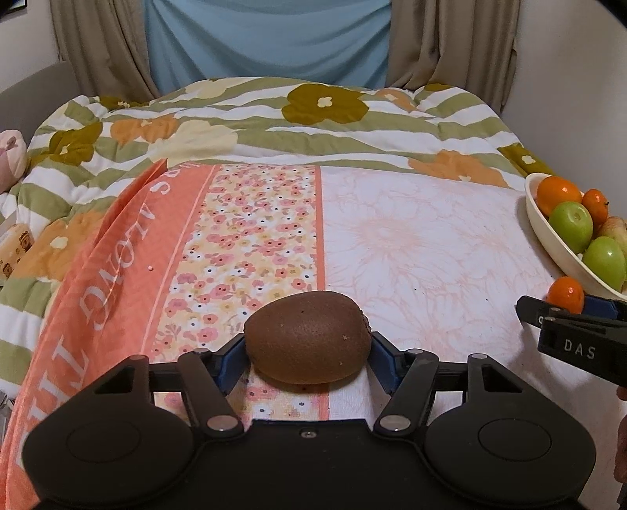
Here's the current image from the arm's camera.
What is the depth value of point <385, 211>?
24.8 cm
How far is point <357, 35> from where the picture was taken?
102.3 cm
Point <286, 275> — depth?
20.0 cm
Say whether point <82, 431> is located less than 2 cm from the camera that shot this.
no
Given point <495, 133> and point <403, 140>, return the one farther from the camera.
point <495, 133>
